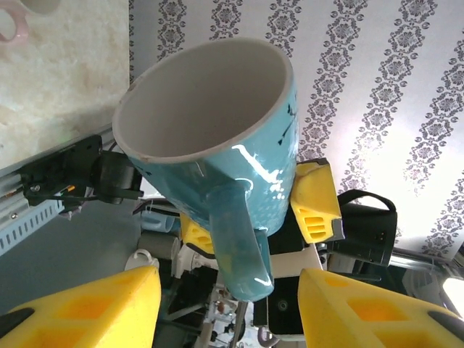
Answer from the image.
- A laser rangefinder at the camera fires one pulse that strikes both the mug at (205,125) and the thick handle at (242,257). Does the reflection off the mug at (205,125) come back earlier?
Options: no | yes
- no
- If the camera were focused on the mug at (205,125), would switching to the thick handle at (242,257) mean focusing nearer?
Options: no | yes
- yes
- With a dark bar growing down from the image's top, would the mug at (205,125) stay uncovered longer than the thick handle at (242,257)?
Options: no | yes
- no
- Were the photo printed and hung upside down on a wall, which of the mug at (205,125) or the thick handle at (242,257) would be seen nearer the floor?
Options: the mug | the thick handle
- the mug
